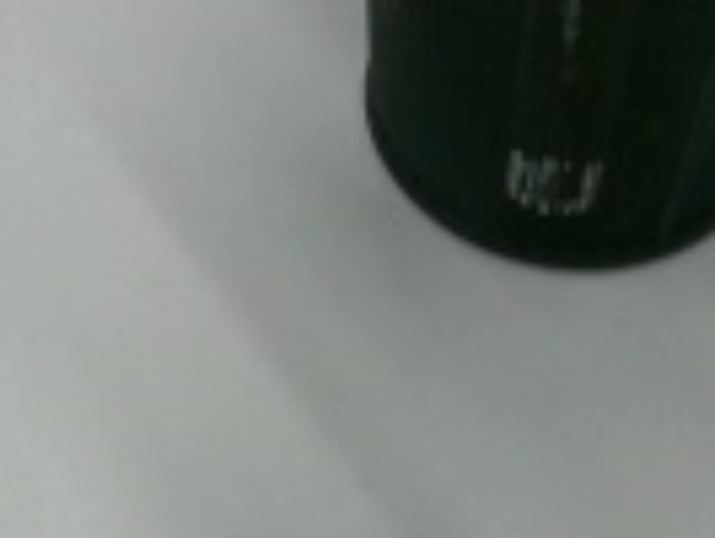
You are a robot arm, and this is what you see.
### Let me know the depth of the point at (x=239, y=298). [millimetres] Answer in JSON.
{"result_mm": 225}

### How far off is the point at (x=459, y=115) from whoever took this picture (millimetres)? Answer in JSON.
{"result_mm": 201}

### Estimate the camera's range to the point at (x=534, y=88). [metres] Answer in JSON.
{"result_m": 0.184}

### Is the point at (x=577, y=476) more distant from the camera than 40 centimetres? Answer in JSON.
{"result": false}

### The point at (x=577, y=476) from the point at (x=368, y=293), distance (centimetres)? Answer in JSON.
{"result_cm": 5.0}

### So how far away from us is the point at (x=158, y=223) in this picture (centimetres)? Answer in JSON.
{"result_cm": 23.3}

